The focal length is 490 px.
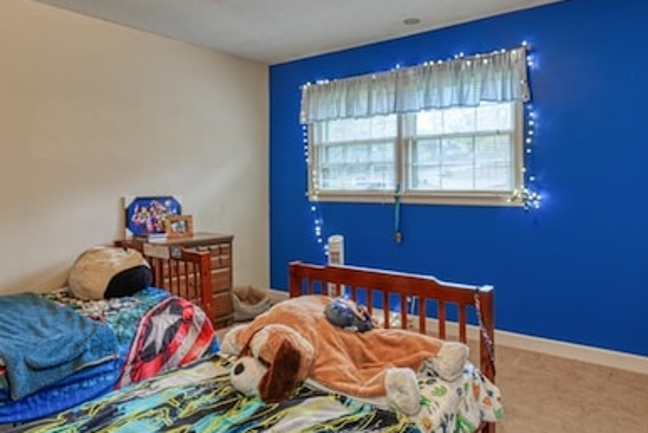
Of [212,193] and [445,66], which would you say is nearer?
[445,66]

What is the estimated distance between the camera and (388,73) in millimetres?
4203

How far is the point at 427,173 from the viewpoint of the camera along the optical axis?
13.6ft

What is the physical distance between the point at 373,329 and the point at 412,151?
237 cm

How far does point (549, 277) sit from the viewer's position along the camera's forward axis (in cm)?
355

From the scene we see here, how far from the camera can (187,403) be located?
179 centimetres

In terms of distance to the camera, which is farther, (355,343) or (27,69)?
(27,69)

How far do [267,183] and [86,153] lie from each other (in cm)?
193

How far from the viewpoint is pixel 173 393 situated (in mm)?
1867

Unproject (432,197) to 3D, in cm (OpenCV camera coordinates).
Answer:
(91, -17, 408)

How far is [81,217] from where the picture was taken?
3.70 meters

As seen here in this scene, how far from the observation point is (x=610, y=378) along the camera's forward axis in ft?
10.3

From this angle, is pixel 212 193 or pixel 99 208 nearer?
pixel 99 208

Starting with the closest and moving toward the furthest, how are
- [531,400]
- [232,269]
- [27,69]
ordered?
[531,400]
[27,69]
[232,269]

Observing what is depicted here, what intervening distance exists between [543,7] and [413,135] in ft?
4.50

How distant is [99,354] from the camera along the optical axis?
2639 millimetres

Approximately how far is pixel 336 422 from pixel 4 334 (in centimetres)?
188

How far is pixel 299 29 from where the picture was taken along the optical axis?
156 inches

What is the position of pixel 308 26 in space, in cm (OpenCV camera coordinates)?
(-13, -155, 387)

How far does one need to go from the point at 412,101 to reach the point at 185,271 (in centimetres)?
226

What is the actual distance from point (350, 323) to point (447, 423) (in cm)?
57

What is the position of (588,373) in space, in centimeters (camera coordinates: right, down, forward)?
(171, 100, 321)

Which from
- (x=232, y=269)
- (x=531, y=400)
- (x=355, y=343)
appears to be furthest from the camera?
(x=232, y=269)
